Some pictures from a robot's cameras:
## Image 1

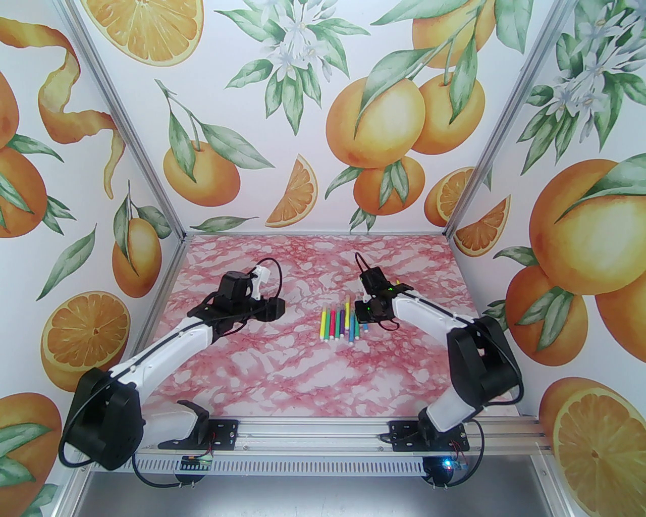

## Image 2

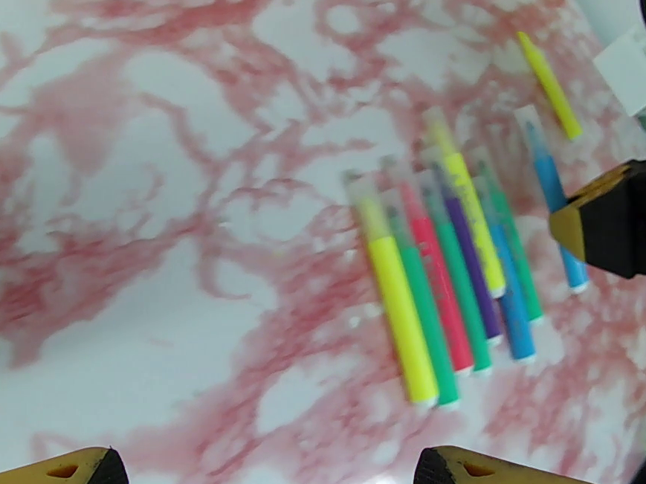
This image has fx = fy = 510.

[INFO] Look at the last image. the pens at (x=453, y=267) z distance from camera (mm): 285
